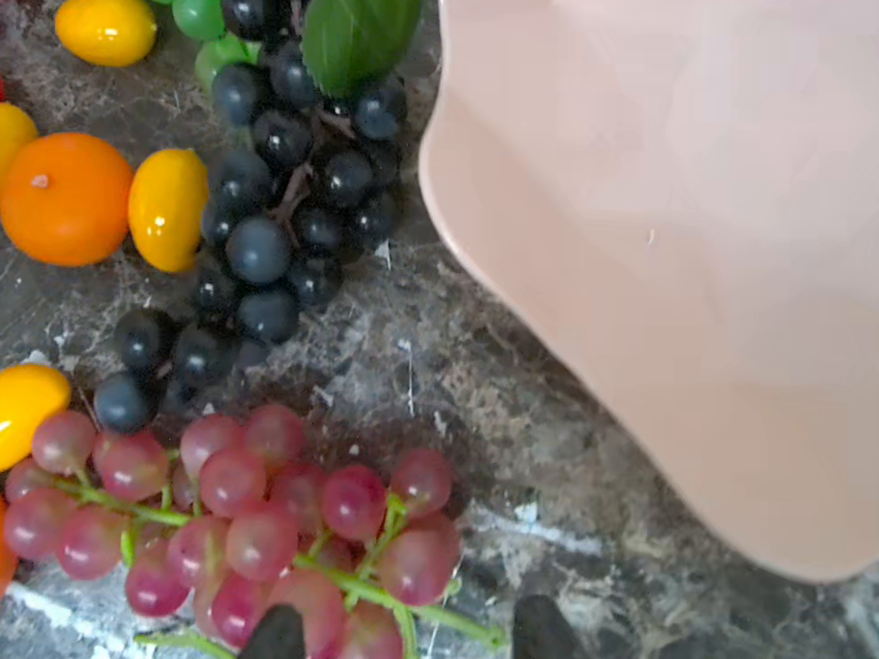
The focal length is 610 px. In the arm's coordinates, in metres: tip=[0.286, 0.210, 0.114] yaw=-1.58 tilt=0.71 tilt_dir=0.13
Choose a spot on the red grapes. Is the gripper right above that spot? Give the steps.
Red grapes: at (237, 516)
Going straight down, the gripper lands at: (436, 550)
Error right in the picture ≈ -0.052 m
Error up in the picture ≈ 0.009 m
Picture right, in the arm's axes = (cos(yaw), sin(yaw)) = (cos(-1.58), sin(-1.58)) = (-0.009, -1.000)
Picture up, in the arm's axes = (-sin(yaw), cos(yaw)) = (1.000, -0.009)
Move = error right · picture right + error up · picture up = -0.052 · (-0.009, -1.000) + 0.009 · (1.000, -0.009) = (0.009, 0.052) m
New position = tip + move = (0.286, 0.210) + (0.009, 0.052) = (0.295, 0.262) m
Length of the move = √(0.009² + 0.052²) = 0.053 m
Lined up (within 0.02 m)? 0.053 ≥ 0.02, so no
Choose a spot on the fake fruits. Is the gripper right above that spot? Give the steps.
Fake fruits: at (67, 196)
Going straight down, the gripper lands at: (436, 550)
Error right in the picture ≈ -0.118 m
Error up in the picture ≈ 0.100 m
Picture right, in the arm's axes = (cos(yaw), sin(yaw)) = (cos(-1.58), sin(-1.58)) = (-0.009, -1.000)
Picture up, in the arm's axes = (-sin(yaw), cos(yaw)) = (1.000, -0.009)
Move = error right · picture right + error up · picture up = -0.118 · (-0.009, -1.000) + 0.100 · (1.000, -0.009) = (0.101, 0.117) m
New position = tip + move = (0.286, 0.210) + (0.101, 0.117) = (0.387, 0.327) m
Length of the move = √(0.101² + 0.117²) = 0.155 m
Lined up (within 0.02 m)? 0.155 ≥ 0.02, so no
